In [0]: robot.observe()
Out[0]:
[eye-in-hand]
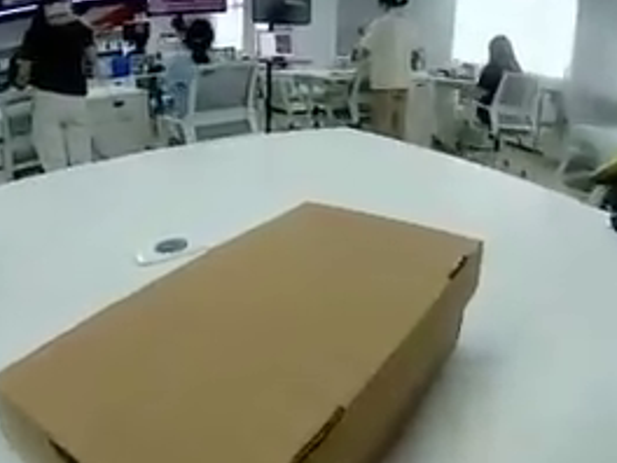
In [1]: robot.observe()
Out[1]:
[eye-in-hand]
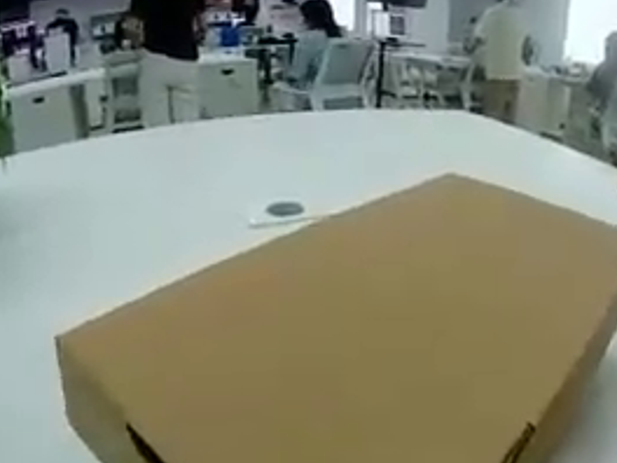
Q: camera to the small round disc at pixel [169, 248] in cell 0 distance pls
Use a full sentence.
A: By my estimate, the small round disc at pixel [169, 248] in cell 0 is 56 cm from the camera.
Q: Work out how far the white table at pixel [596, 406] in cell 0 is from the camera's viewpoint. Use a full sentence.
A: The picture puts the white table at pixel [596, 406] in cell 0 at a depth of 31 cm.
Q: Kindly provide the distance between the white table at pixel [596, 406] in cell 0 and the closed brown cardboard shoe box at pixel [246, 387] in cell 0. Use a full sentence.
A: The estimated distance from the closed brown cardboard shoe box at pixel [246, 387] in cell 0 to the white table at pixel [596, 406] in cell 0 is 27 cm.
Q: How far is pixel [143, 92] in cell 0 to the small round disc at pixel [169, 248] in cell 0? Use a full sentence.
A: The real-world distance between pixel [143, 92] in cell 0 and the small round disc at pixel [169, 248] in cell 0 is approximately 269 cm.
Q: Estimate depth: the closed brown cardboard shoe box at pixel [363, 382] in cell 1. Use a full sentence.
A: From where the picture was taken, the closed brown cardboard shoe box at pixel [363, 382] in cell 1 is about 15 cm away.
